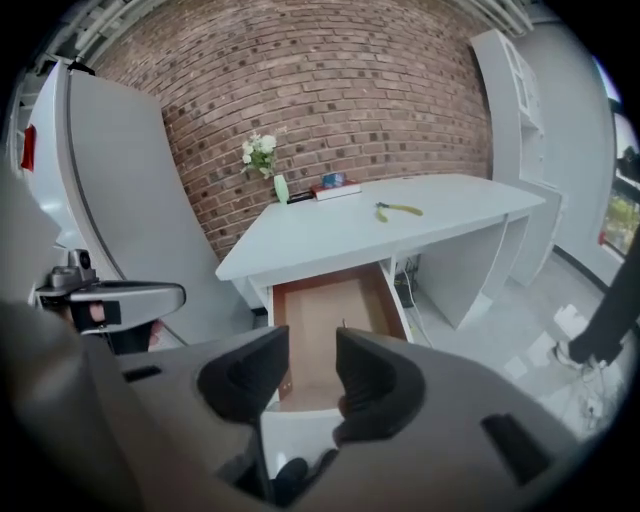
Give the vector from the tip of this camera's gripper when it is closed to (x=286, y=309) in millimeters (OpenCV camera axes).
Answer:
(-79, 110, 330)

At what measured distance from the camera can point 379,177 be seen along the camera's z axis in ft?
2.386

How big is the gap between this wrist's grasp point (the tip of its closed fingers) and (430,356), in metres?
0.082

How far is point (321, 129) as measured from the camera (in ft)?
1.921

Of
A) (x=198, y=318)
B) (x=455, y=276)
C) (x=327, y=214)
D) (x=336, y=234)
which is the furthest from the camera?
(x=455, y=276)

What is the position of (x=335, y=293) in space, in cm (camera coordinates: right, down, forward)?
(6.1, 11.4, 43.9)

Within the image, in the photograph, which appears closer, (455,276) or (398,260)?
(455,276)

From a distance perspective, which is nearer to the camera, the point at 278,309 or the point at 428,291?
the point at 278,309

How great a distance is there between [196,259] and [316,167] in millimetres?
721

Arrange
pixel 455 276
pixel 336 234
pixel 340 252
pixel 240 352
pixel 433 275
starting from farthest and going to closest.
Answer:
pixel 433 275, pixel 455 276, pixel 336 234, pixel 340 252, pixel 240 352

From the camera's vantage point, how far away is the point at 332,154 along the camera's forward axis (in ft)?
2.131

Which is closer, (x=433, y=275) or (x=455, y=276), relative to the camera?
(x=455, y=276)

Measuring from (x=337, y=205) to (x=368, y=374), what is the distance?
41.8 centimetres

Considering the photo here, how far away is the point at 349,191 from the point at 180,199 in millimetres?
749

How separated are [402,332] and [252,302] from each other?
3.231 ft

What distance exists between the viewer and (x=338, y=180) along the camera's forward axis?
0.525 m

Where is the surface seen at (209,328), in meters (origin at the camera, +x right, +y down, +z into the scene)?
(-0.481, 0.334, 0.568)

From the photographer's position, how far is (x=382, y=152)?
66.2 cm

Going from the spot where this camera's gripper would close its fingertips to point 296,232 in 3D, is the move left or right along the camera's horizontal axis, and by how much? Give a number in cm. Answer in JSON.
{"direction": "left", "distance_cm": 3.1}

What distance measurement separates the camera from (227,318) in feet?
2.376

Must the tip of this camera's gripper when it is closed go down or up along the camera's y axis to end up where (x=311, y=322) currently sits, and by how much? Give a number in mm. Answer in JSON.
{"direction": "down", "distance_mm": 137}

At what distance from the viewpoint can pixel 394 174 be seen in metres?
0.724

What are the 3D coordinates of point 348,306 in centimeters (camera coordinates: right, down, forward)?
(9.5, 14.5, 41.1)

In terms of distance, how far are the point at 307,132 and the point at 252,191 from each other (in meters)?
0.387

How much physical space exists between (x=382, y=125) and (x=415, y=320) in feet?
3.535

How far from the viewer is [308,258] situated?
0.726 feet

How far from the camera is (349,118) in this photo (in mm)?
568
